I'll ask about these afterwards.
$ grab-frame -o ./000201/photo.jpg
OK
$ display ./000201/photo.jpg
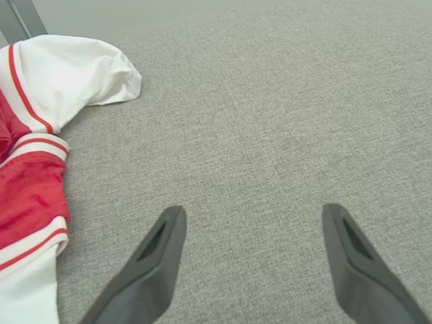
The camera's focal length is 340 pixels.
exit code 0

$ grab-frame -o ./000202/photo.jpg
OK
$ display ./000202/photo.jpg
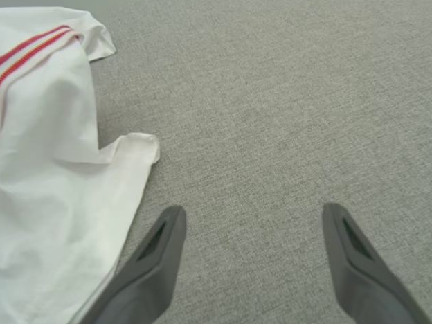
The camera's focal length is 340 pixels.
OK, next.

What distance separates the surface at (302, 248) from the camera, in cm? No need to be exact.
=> 15 centimetres
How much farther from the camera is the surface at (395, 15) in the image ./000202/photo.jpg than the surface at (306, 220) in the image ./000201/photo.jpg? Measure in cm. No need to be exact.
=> 11 centimetres
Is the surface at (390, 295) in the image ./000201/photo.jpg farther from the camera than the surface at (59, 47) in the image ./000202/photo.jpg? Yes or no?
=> no
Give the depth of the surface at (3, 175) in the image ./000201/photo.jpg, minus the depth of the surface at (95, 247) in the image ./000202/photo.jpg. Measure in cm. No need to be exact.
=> 5 centimetres
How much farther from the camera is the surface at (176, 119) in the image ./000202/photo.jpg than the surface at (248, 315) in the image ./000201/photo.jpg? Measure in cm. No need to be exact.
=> 7 centimetres
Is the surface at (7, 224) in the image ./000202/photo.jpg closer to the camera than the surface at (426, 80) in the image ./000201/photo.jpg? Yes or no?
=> yes
